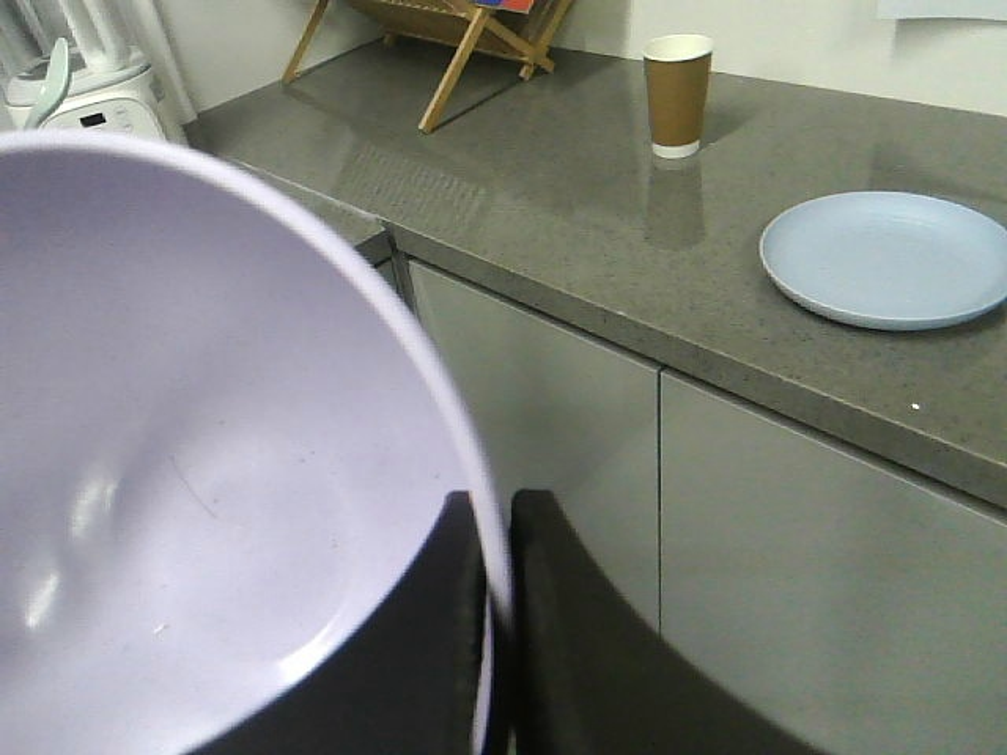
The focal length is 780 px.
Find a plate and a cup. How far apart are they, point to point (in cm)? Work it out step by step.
Plate: at (886, 260), depth: about 75.6 cm
Cup: at (677, 58), depth: about 99.6 cm
Gap in the image plane: about 32.0 cm
Depth gap = 99.6 - 75.6 = 24.0 cm
Total distance = sqrt(gap in the image plane^2 + depth gap^2) = sqrt(32.0^2 + 24.0^2) = 40.0 cm
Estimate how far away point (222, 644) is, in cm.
15.8
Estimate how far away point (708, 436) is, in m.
0.777
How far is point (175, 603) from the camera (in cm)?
16.0
